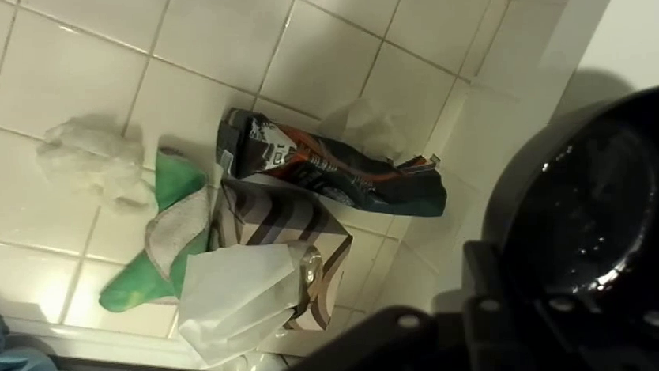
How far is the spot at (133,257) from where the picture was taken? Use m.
0.666 m

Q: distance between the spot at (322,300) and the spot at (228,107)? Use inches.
9.2 in

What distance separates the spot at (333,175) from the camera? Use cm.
59.9 cm

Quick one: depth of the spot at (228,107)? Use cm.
64.9 cm

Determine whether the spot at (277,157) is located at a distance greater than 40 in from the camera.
No

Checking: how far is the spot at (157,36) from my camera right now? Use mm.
602 mm

